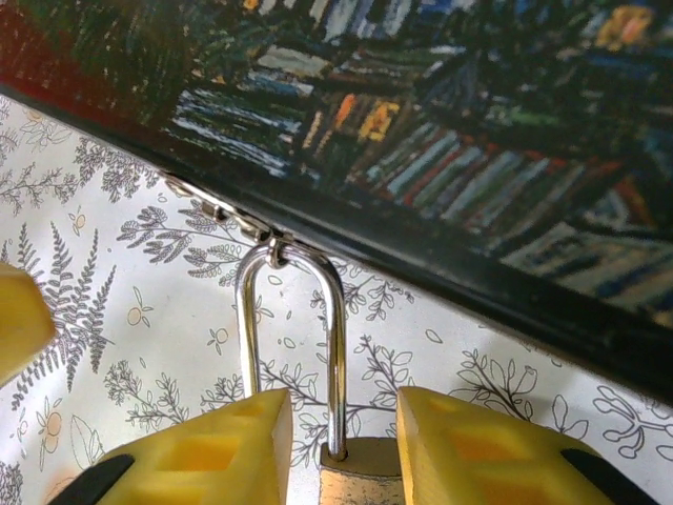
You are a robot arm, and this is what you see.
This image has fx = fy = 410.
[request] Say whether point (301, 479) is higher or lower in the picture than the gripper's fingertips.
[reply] lower
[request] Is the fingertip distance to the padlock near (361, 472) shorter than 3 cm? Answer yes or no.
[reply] yes
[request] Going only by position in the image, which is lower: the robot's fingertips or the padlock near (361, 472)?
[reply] the padlock near (361, 472)
